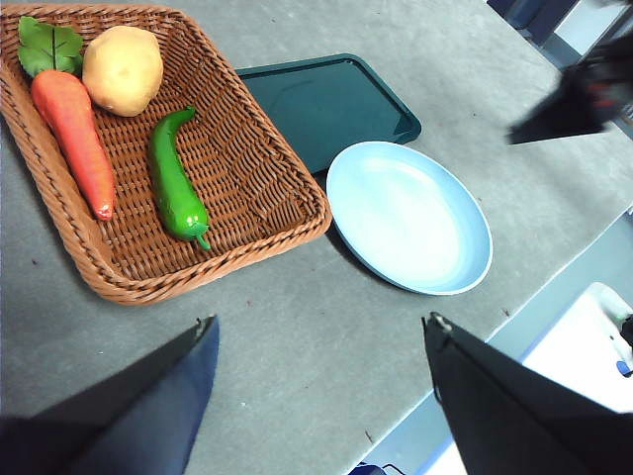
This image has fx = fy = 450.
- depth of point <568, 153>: 0.738 meters
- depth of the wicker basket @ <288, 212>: 0.394 meters
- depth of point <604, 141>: 0.822 meters
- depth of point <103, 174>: 0.342 meters
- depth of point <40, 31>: 0.354 meters
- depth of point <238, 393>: 0.328 meters
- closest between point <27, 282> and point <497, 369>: Point <497, 369>
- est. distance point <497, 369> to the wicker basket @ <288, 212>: 0.311 meters
